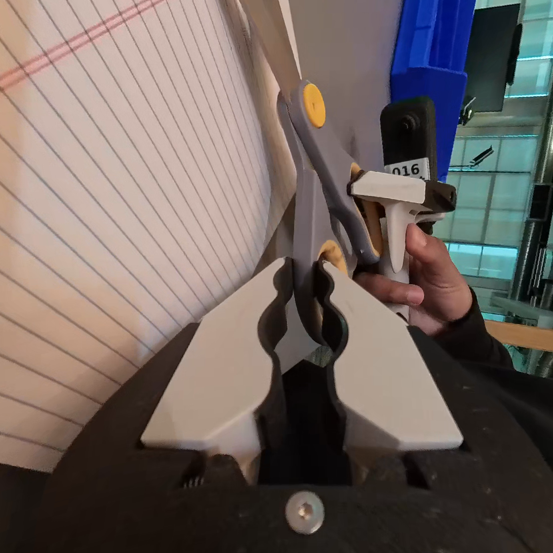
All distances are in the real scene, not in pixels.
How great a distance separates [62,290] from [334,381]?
0.067m

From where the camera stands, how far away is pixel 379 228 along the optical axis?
0.663ft

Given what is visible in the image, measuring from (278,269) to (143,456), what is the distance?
74 mm

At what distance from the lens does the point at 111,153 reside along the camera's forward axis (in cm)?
8.9

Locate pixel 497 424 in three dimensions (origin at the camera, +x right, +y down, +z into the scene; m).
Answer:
(0.047, 0.031, 0.061)

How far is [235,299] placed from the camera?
10.7cm

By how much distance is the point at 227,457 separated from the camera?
0.060 m

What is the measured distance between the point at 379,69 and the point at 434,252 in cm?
30.1

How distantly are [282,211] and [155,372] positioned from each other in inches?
4.98

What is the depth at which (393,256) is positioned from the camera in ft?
0.651

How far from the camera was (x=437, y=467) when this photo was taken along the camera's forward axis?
5.5 cm

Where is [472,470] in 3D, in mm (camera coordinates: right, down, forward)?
(37, 36, 54)

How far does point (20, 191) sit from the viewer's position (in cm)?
7.2

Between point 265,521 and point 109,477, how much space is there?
3.1cm

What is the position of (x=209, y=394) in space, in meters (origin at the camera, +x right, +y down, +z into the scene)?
(-0.014, 0.027, 0.074)

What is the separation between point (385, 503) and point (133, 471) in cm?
4.5

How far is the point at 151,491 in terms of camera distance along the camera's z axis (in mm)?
57

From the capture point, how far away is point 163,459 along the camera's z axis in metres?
0.062
